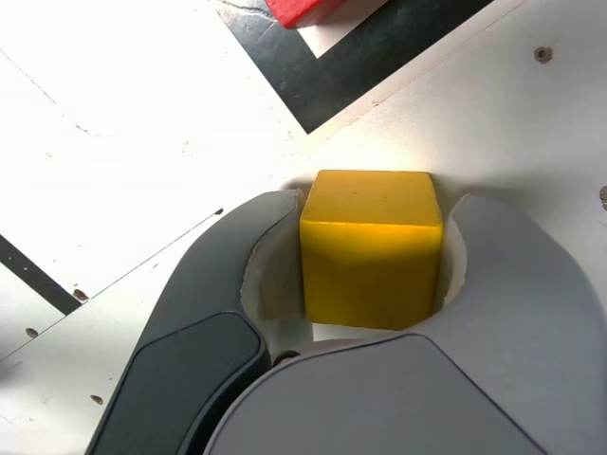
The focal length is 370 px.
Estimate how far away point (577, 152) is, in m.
0.119
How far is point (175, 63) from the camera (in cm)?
13.1
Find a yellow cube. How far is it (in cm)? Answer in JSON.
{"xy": [370, 225], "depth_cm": 10.3}
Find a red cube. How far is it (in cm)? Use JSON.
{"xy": [291, 19], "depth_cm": 8.1}
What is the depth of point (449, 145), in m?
0.126
